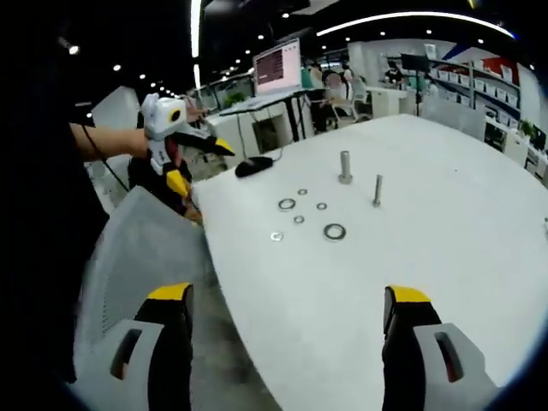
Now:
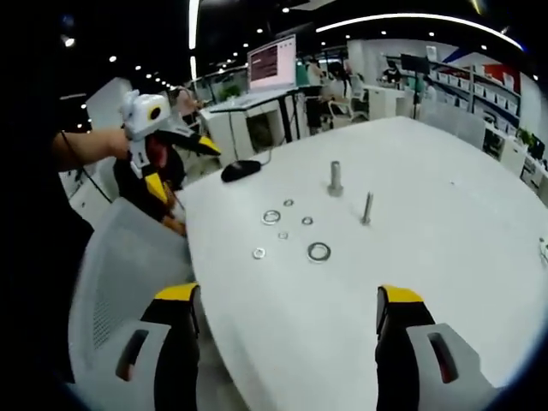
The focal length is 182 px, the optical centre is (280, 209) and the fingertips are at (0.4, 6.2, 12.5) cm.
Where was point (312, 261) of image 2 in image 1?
[329, 240]
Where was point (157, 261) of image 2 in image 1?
[174, 248]
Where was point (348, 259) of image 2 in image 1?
[362, 240]
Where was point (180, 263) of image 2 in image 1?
[196, 250]
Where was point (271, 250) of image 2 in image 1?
[288, 233]
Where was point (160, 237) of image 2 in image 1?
[178, 226]
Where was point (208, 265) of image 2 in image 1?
[225, 251]
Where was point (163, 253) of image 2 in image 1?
[180, 240]
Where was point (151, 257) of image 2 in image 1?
[169, 244]
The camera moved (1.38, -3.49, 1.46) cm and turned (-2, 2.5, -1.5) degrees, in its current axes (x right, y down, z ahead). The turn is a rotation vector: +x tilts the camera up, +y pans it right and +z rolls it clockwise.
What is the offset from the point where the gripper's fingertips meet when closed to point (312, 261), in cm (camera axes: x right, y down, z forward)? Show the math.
In image 1: (329, 240)
Lens distortion: small
Corrected for the turn = (329, 240) rotated by (2, -2.5, 1.5) degrees = (320, 234)
Shift in y = 234 - 261 = -27 px
Pixels from centre = 234 - 209 = 25 px
Depth = (focal length · move down - pixels from centre · move ahead) / shift = (182 · (-3.49) - 25 · 1.46) / (-27) = (-635.18 - 36.5) / (-27) = -671.68 / (-27) = 24.9 cm
Right of the camera ≈ 4.6 cm
Down from the camera ≈ 7.4 cm
Offset = (right, down, depth) - fingertips = (4.6, 7.4, 24.9) - (0.4, 6.2, 12.5) = (4.2, 1.2, 12.4) cm
If I closed now, would that point be between the fingertips? no
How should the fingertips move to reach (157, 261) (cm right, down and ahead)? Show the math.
In image 1: (174, 248)
Lens distortion: too large to triangulate
Estimated depth ≈ 24.1 cm
Right of the camera ≈ -20.3 cm
Down from the camera ≈ 8.6 cm
Offset = (right, down, depth) - fingertips = (-20.3, 8.6, 24.1) - (0.4, 6.2, 12.5) = (-20.7, 2.4, 11.6) cm
If I closed now, would that point be between the fingertips? no
